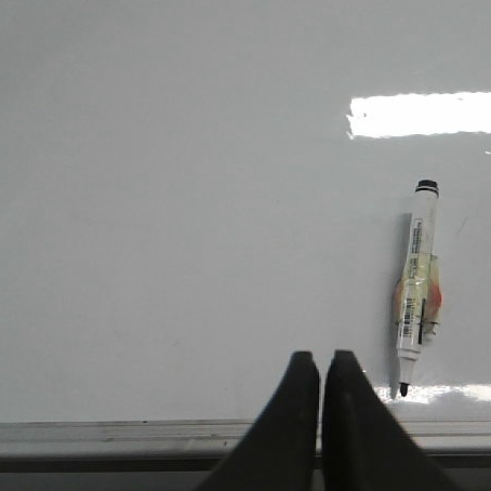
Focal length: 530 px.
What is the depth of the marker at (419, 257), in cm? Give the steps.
Real span ≈ 11.3 cm
Opposite edges: (417, 357), (421, 181)
Span in pixels = √((421 - 417)² + (357 - 181)²) = 176 px
Distance from the camera = focal length × real span / span in pixels = 530 × 11.3 / 176 = 34.0 cm
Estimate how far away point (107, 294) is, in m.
0.346
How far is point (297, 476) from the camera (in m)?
0.069
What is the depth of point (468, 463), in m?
0.319
